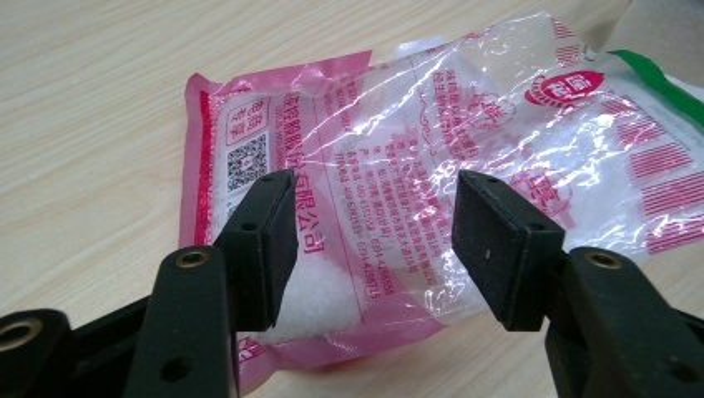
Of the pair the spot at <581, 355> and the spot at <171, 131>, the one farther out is the spot at <171, 131>.
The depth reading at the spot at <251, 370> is 0.135 metres.
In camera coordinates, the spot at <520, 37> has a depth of 0.152 metres.
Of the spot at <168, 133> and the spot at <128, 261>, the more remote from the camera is the spot at <168, 133>.
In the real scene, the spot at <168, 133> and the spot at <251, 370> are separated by 0.140 metres, point to point.
